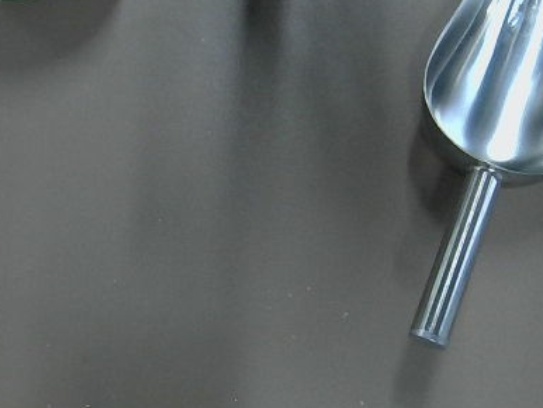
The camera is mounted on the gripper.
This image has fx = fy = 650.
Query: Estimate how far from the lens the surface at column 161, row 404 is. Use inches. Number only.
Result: 14.0
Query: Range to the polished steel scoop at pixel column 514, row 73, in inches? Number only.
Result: 14.7
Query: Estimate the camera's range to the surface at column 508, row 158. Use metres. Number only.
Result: 0.359
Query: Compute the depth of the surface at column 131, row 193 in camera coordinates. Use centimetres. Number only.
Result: 38.1
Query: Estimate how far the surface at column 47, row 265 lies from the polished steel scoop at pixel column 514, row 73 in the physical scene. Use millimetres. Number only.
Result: 285
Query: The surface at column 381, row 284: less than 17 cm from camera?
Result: no
